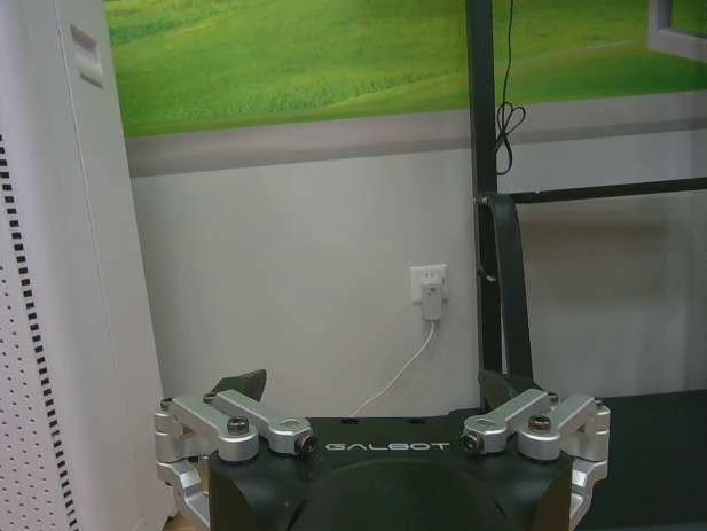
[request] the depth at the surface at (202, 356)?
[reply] about 1051 millimeters
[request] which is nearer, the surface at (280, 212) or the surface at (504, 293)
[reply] the surface at (504, 293)
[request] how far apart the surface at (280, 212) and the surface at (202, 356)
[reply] about 383 millimeters
